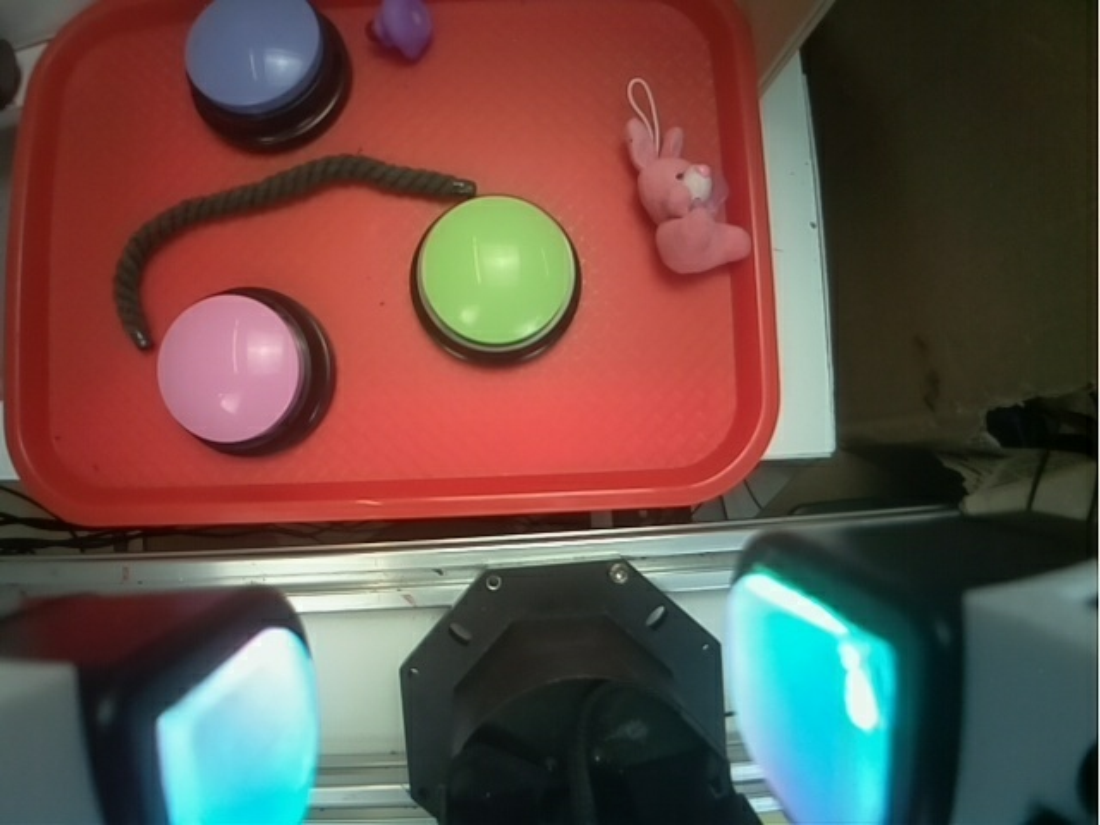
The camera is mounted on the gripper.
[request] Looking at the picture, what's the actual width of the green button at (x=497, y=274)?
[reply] It's about 8.4 centimeters across.
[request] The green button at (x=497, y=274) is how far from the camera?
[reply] Somewhere near 28.2 centimeters.
